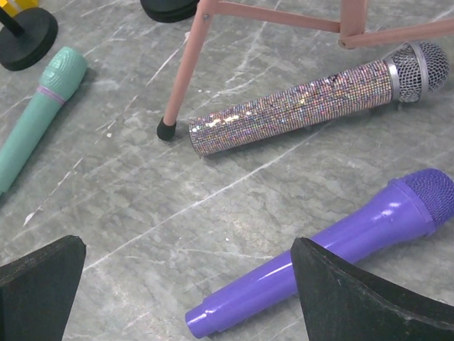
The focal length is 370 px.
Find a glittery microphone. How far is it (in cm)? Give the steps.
Location: (398, 77)
Endpoints: (195, 149), (446, 60)
Size in the image = √((446 − 195)² + (149 − 60)²) = 266 px
Actual size ≈ 22.5 cm
Distance = focal length × actual size ÷ size in the image = 370 × 22.5 ÷ 266 = 31.3 cm
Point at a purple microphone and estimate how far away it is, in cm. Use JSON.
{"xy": [413, 206], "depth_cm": 26.2}
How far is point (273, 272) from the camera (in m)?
0.29
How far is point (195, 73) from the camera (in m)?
0.43
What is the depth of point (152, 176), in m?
0.40
